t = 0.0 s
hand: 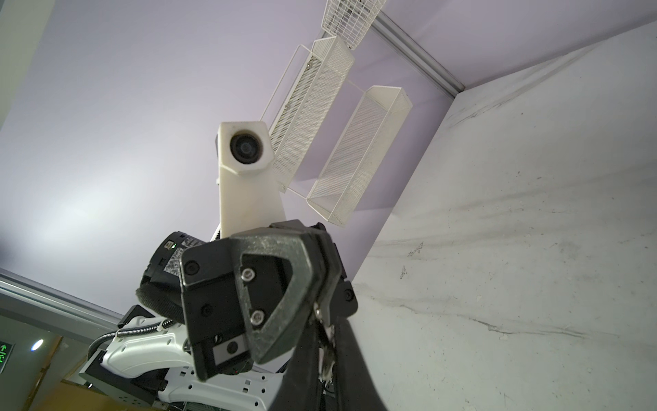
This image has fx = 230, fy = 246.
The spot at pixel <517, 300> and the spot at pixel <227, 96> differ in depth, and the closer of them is the spot at pixel <517, 300>.
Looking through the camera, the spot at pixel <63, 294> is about 0.602 m away.
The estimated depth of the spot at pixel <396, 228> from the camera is 0.608 m.
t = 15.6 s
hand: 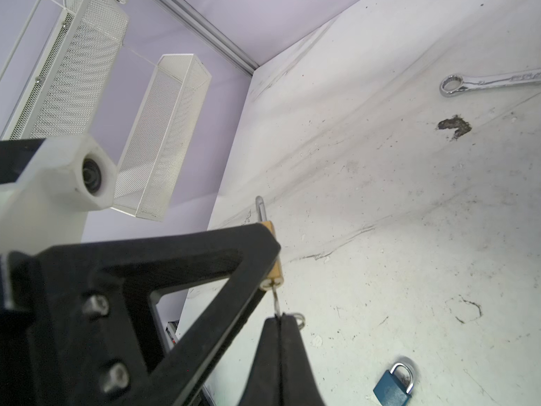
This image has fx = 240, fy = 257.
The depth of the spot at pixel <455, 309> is 0.203 m.
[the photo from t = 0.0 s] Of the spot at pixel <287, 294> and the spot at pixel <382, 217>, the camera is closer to the spot at pixel <287, 294>.
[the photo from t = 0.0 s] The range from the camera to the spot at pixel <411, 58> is 0.649 m.
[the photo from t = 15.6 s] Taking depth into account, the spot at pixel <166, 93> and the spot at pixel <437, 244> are 0.600 m apart.
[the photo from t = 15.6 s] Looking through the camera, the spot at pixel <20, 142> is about 0.118 m away.
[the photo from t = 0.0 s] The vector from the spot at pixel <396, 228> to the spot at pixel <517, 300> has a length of 0.324 m.
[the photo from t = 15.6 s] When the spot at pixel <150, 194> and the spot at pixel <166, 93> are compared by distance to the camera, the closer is the spot at pixel <150, 194>.
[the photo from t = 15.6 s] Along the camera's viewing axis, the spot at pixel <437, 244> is 0.226 m out.
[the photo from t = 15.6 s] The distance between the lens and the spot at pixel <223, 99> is 0.683 m.
